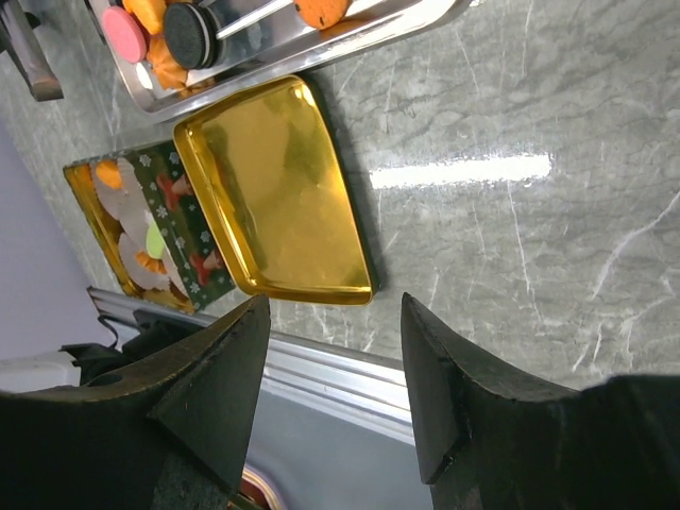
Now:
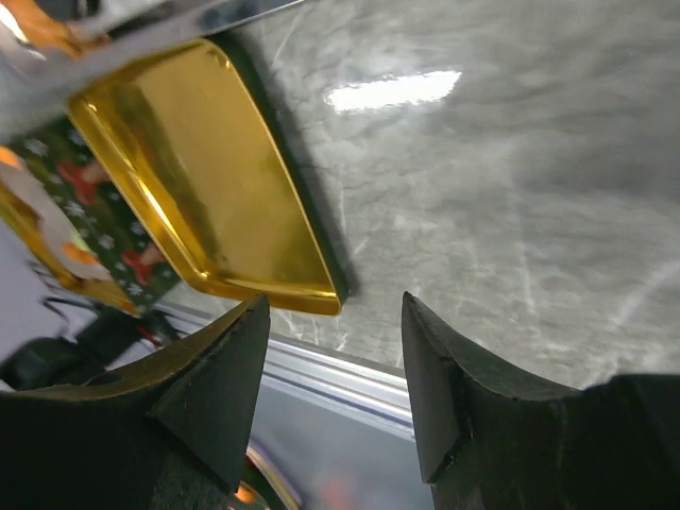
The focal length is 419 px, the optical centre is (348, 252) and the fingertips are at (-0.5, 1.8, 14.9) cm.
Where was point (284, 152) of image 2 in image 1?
[340, 161]
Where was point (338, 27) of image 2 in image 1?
[387, 66]
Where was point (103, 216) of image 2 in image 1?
[181, 221]
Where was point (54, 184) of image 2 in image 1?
[151, 190]
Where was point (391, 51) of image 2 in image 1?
[422, 81]
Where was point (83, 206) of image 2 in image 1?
[168, 211]
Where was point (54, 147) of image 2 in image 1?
[157, 162]
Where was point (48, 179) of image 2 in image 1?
[148, 185]
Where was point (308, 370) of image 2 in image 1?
[334, 378]
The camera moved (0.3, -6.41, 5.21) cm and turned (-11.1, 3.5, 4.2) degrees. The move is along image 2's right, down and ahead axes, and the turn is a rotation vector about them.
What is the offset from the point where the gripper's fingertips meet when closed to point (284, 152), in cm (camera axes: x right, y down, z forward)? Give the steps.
In image 1: (340, 161)
Lens distortion: small
Corrected for the turn = (340, 161) rotated by (11.1, -3.5, -4.2) degrees = (303, 73)
Shift in y = 73 - 152 = -79 px
Pixels from centre = 73 - 252 = -179 px
Depth = (focal length * move down - pixels from centre * move ahead) / shift = (419 * (-6.41) - (-179) * 5.21) / (-79) = (-2685.79 - (-932.59)) / (-79) = -1753.2 / (-79) = 22.2 cm
Right of the camera = (x - centre x) * depth / focal length = (284 - 348) * 22.2 / 419 = -3.4 cm
Down from the camera = (y - centre y) * depth / focal length = (152 - 252) * 22.2 / 419 = -5.3 cm
Offset = (right, down, depth) - fingertips = (-3.4, -5.3, 22.2) - (-0.5, 1.8, 14.9) = (-2.9, -7.1, 7.3) cm
Would the fingertips close on that exact spot? no
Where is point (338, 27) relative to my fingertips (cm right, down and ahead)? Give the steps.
In image 1: (387, 66)
Lens distortion: small
Corrected for the turn = (387, 66) rotated by (11.1, -3.5, -4.2) degrees = (346, -43)
Shift in y = -43 - 27 = -70 px
Pixels from centre = -43 - 252 = -295 px
Depth = (focal length * move down - pixels from centre * move ahead) / shift = (419 * (-6.41) - (-295) * 5.21) / (-70) = (-2685.79 - (-1536.95)) / (-70) = -1148.84 / (-70) = 16.4 cm
Right of the camera = (x - centre x) * depth / focal length = (338 - 348) * 16.4 / 419 = -0.4 cm
Down from the camera = (y - centre y) * depth / focal length = (27 - 252) * 16.4 / 419 = -8.8 cm
Offset = (right, down, depth) - fingertips = (-0.4, -8.8, 16.4) - (-0.5, 1.8, 14.9) = (0.1, -10.6, 1.5) cm
Would the fingertips close on that exact spot? no
